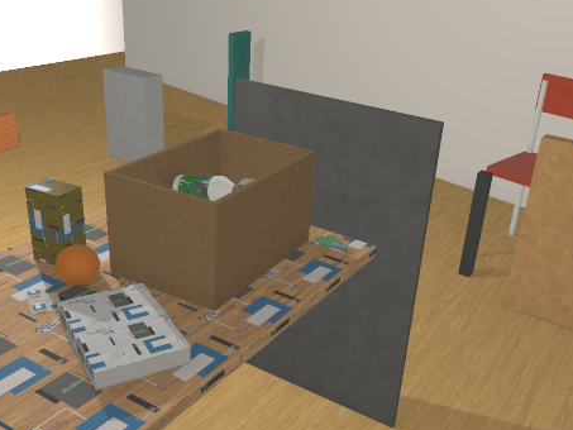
Checking: how far is the box at (55, 218) from my camera right now? Roughly is fine.
That's 135 cm.

In this picture, how far from the camera is the book at (122, 335)? Roughly is fine.
I'd say 112 cm.

Work out how far the card at (43, 300) is from the camera's viewpoint. Roughly is fine.
I'd estimate 127 cm.

Give the depth of the bottle at (205, 186) relative to the camera. Roughly is fine.
Roughly 140 cm from the viewpoint.

How much is the distance from the spot at pixel (130, 223) to the spot at pixel (100, 240)? Roughly is fine.
Best guess: 24 cm.

The spot at pixel (100, 240) — depth? Roughly is fine.
I'd say 151 cm.

